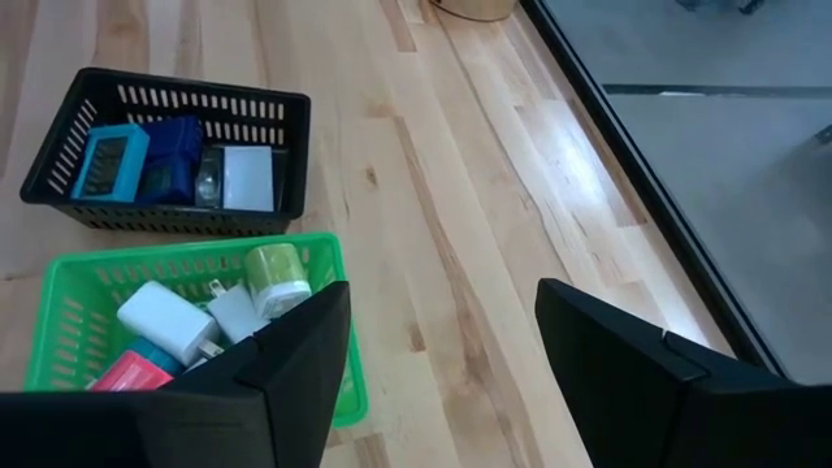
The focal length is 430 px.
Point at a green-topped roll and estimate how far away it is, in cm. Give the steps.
Location: (277, 272)
Endpoints: (249, 288), (303, 268)
Size in pixels = √((303 − 249)² + (288 − 268)²) = 58 px
True size ≈ 3.2 cm
Distance = focal length × true size / size in pixels = 430 × 3.2 / 58 = 23.7 cm
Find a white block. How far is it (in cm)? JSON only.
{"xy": [247, 176], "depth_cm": 31.9}
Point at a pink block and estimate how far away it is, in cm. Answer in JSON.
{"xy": [130, 372], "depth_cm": 21.1}
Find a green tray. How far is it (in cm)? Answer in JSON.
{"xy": [78, 293], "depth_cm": 23.1}
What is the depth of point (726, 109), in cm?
227.2
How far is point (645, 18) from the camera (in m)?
2.58
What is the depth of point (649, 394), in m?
0.07
